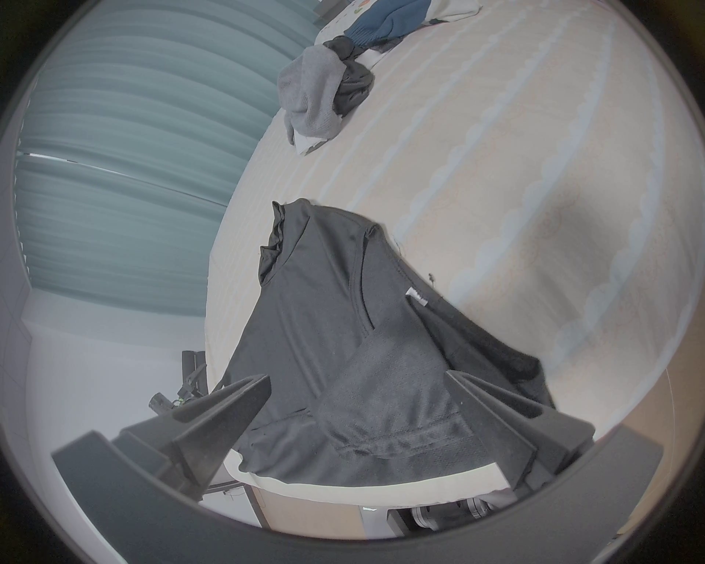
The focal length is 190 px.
Of the spot at x=517, y=235 and the spot at x=221, y=295, the one nearer the lens is the spot at x=517, y=235.
The camera is separated from the spot at x=349, y=336 by 18.6 cm.
The spot at x=393, y=405 sits 13.4 cm from the camera.
The spot at x=430, y=406 appears at a camera distance of 11.5 cm.
In this image, the depth of the spot at x=271, y=181 is roughly 47.8 cm.
In this image, the depth of the spot at x=462, y=357 is roughly 11.3 cm.
The direct distance between the spot at x=462, y=357 and the spot at x=221, y=295 works out to 84.6 cm.
